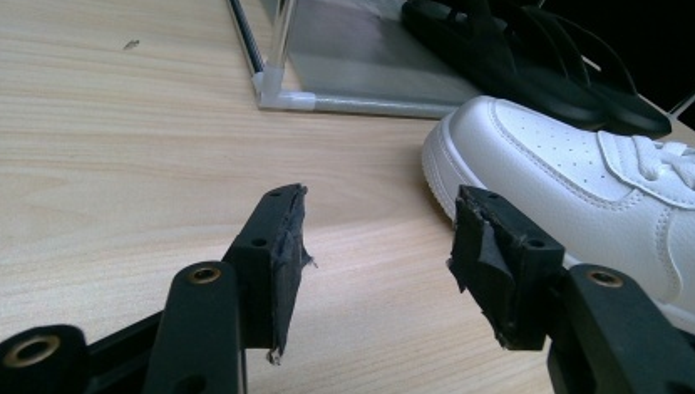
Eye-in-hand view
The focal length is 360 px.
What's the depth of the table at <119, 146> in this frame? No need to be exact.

Roughly 17 cm.

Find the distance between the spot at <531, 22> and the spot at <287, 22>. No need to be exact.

I'd say 30 cm.

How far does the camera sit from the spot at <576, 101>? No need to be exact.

Looks like 31 cm.

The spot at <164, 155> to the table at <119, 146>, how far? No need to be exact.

It comes to 2 cm.

